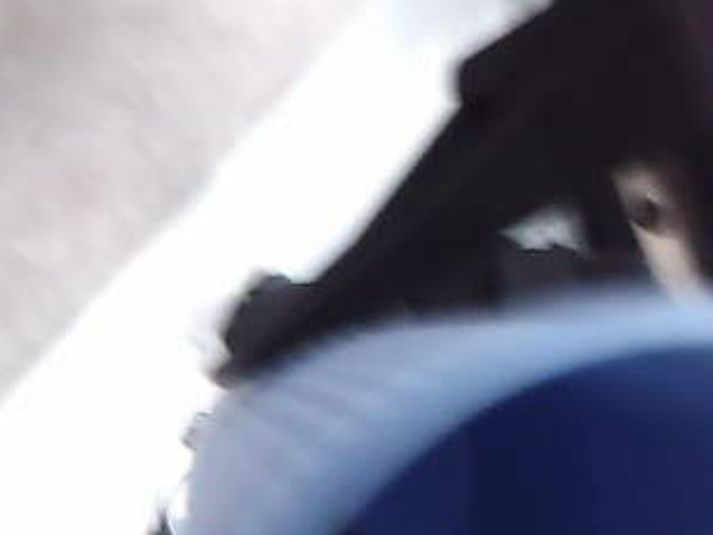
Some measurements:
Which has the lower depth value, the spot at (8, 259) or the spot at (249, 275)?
spot at (8, 259)
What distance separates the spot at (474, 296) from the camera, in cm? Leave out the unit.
22.8
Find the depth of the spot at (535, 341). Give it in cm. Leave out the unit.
10.1
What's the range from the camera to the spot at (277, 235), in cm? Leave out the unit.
53.8
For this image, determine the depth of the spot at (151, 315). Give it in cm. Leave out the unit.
43.4
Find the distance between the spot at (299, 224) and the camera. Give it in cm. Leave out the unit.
56.1
